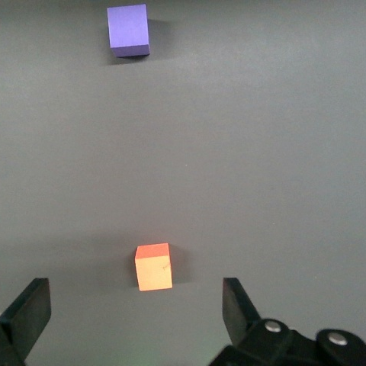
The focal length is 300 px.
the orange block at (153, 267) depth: 53 centimetres
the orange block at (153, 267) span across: 6 centimetres
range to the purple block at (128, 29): 46 centimetres
